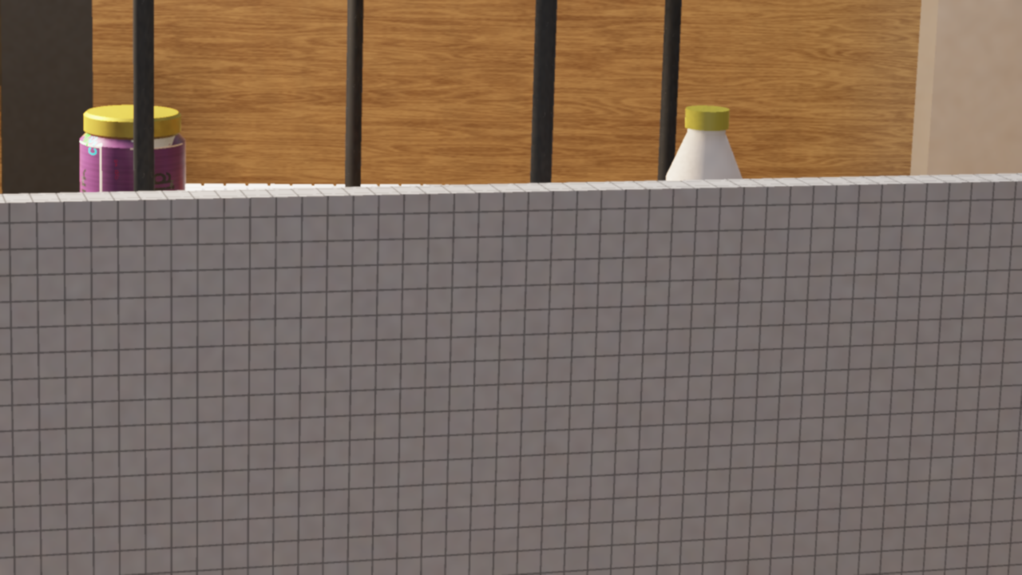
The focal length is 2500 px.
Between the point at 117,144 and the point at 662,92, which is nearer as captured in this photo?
the point at 117,144

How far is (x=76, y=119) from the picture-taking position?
4.040 meters

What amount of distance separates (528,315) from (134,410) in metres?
0.183

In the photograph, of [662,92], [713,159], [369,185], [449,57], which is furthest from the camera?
[449,57]

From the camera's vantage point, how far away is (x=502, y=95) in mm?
4986

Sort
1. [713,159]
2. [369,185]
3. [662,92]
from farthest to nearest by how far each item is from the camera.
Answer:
[369,185]
[662,92]
[713,159]

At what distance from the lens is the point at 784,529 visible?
3.939 ft

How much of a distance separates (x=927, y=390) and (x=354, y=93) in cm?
88.4

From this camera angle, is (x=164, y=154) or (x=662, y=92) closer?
(x=164, y=154)

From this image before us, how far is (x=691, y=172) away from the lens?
169.4 centimetres

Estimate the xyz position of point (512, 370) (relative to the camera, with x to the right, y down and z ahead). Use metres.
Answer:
(0.001, 0.038, 1.145)

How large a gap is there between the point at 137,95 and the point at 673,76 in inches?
20.65

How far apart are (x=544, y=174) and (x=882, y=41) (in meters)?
3.588

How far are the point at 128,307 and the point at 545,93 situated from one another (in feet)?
1.526

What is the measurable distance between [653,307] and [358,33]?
881mm

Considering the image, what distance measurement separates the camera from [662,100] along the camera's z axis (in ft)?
6.381

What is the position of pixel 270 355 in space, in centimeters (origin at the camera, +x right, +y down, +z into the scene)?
(-10.7, 3.0, 111.3)

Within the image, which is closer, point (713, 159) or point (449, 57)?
point (713, 159)

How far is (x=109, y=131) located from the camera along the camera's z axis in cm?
174.1

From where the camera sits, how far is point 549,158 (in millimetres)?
1508

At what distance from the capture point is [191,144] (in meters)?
4.979

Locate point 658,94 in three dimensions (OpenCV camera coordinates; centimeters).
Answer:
(29.5, -38.6, 500.0)

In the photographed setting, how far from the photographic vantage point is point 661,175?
195.6 centimetres
